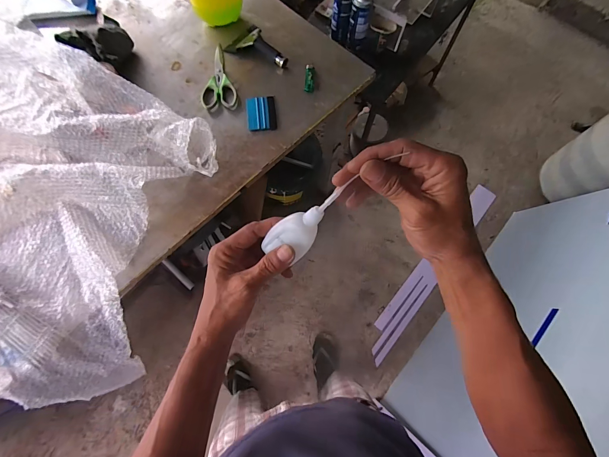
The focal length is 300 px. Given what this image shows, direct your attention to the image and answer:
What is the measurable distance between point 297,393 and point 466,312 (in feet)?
3.87

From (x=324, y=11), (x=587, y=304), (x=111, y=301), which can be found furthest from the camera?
(x=324, y=11)

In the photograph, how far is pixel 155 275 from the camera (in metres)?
1.34

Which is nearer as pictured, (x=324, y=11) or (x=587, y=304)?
(x=587, y=304)

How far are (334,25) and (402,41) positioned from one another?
0.23 m

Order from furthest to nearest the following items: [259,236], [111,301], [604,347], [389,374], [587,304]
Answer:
[389,374]
[587,304]
[604,347]
[111,301]
[259,236]

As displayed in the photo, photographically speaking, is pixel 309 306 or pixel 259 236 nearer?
pixel 259 236

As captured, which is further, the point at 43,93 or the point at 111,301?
the point at 43,93

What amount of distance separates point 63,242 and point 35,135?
0.25 metres

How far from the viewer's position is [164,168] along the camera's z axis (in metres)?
0.70

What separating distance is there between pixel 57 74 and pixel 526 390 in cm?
106.4

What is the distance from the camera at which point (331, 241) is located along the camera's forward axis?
141.3 cm

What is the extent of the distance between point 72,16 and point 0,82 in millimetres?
271

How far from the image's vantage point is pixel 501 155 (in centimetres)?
162.6

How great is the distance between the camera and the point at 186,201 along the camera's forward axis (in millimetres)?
730

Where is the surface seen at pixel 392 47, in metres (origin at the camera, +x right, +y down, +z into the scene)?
(0.297, -0.611, 1.024)

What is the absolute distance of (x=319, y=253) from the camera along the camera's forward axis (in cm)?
141.8

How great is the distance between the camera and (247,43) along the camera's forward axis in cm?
81.8

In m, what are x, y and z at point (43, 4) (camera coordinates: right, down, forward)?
(-0.749, -0.642, 0.872)

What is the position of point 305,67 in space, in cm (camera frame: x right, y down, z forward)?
(0.3, -43.6, 82.3)

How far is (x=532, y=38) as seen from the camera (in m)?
1.83

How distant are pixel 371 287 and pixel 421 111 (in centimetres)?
102.2

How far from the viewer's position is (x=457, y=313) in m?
0.30
